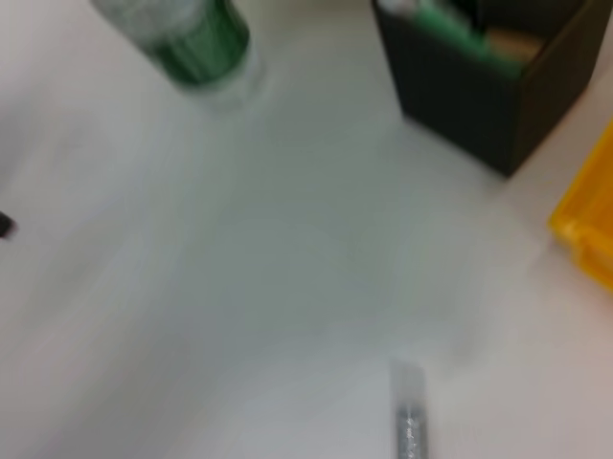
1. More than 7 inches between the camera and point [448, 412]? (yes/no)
Yes
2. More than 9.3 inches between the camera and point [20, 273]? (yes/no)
Yes
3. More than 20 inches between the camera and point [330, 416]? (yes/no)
No
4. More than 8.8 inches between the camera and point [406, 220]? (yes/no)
Yes
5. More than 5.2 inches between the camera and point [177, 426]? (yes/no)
Yes
